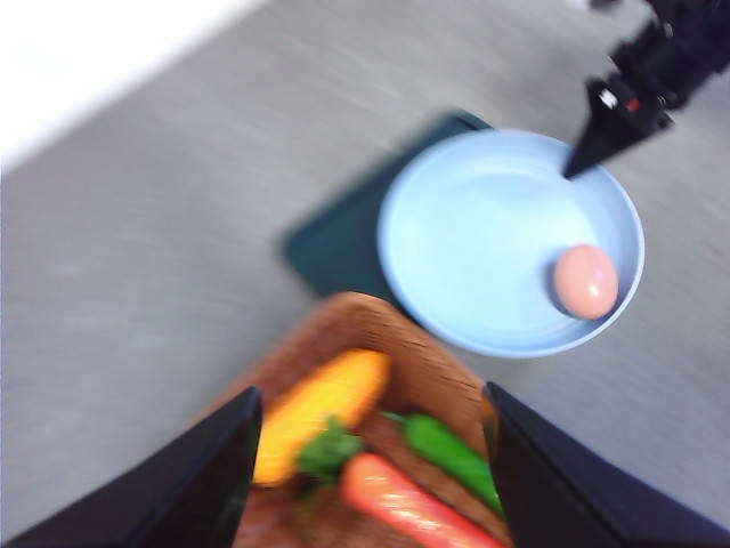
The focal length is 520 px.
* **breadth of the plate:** 0.224 m.
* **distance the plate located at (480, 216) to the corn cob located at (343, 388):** 0.210 m.
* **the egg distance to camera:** 0.424 m.
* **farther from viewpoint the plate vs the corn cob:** The plate.
